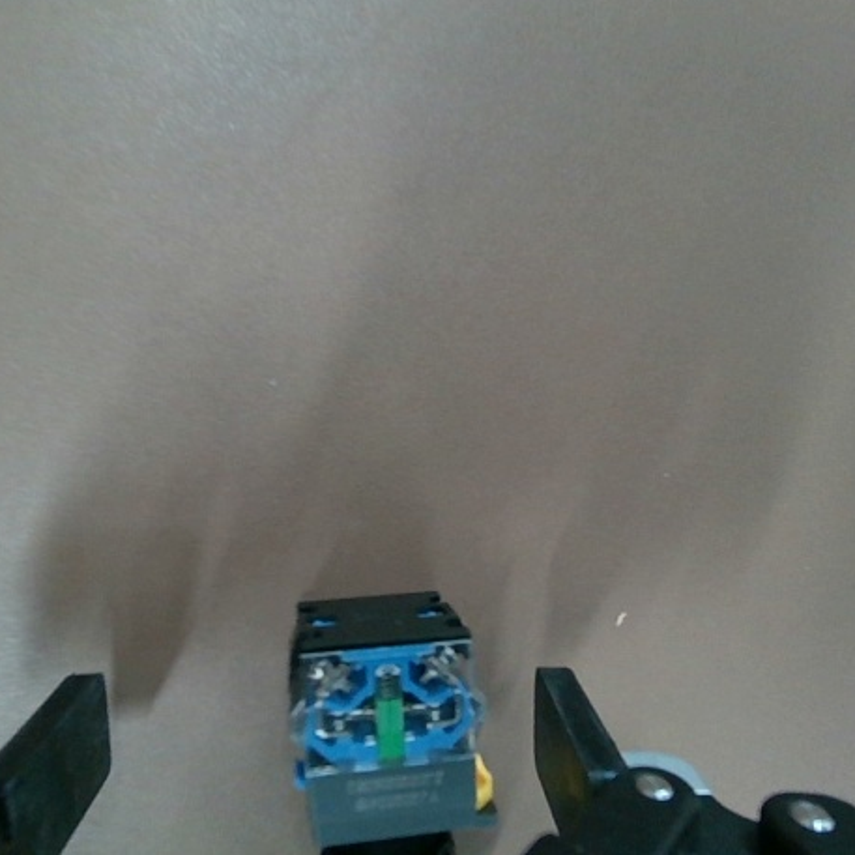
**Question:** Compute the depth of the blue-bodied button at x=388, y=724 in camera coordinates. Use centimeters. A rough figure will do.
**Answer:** 14cm

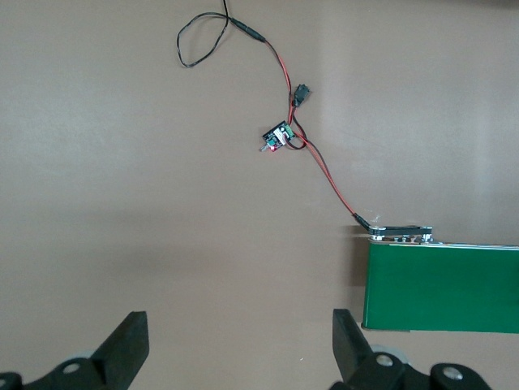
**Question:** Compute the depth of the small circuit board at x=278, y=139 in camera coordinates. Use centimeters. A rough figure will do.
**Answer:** 56cm

